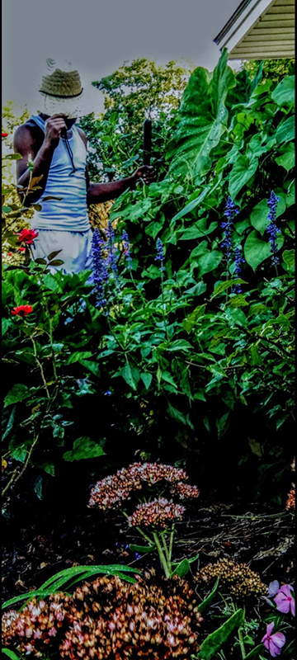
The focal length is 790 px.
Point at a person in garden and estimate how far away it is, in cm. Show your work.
Position in the image: (63, 169)
Opposite edges: (51, 60), (69, 271)
Apparent size = √((69 − 51)² + (271 − 60)²) = 212 px
Real size ≈ 111.6 cm
Depth = focal length × real size ÷ apparent size = 790 × 111.6 ÷ 212 = 415.9 cm
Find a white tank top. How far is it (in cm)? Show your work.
Position in the image: (64, 187)
Opposite edges: (63, 230), (73, 124)
Apparent size = √((73 − 63)² + (230 − 124)²) = 106 px
Real size ≈ 56.2 cm
Depth = focal length × real size ÷ apparent size = 790 × 56.2 ÷ 106 = 418.8 cm
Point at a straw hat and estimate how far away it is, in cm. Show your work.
Position in the image: (66, 92)
Opposite edges: (41, 82), (103, 108)
Apparent size = √((103 − 41)² + (108 − 82)²) = 67 px
Real size ≈ 35.3 cm
Depth = focal length × real size ÷ apparent size = 790 × 35.3 ÷ 67 = 416.2 cm
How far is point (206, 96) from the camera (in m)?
4.092
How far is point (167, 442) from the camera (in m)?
3.388
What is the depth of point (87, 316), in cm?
325.1
